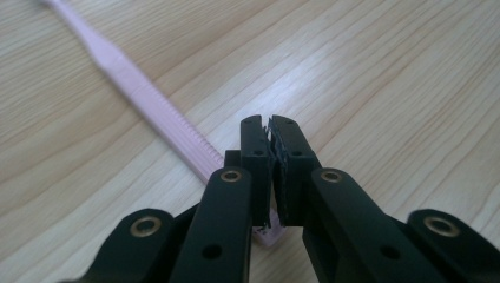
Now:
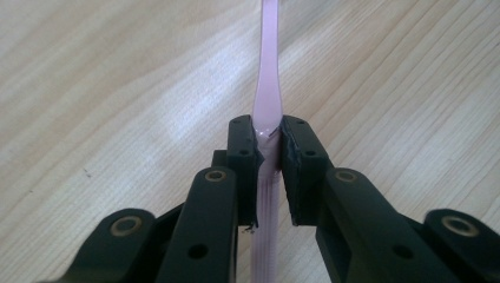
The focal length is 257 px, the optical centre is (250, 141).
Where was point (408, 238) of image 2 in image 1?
on the gripper
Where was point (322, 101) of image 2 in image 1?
[226, 30]
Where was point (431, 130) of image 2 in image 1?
[380, 81]
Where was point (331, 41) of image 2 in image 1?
out of view
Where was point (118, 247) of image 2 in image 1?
on the gripper
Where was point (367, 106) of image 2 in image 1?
[288, 42]
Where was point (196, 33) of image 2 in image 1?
out of view
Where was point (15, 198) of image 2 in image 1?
out of view
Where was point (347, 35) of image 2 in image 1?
out of view
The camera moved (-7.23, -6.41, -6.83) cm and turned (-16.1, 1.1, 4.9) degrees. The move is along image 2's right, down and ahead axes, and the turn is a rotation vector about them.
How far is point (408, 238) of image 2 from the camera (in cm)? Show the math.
Match in image 1: it moves with the camera, so can't triangulate
Depth ≈ 5.4 cm
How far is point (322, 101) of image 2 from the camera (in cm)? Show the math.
Match in image 1: (226, 30)
Lens distortion: small
With the camera's turn undone = (226, 30) rotated by (16.1, -1.1, -4.9) degrees = (201, -67)
Shift in y = -67 − 101 = -168 px
Pixels from centre = -67 − 141 = -208 px
Depth = (focal length × move down − pixels from centre × move ahead) / shift = (257 × (-6.41) − (-208) × (-6.83)) / (-168) = (-1647.37 − 1420.64) / (-168) = -3068.01 / (-168) = 18.3 cm
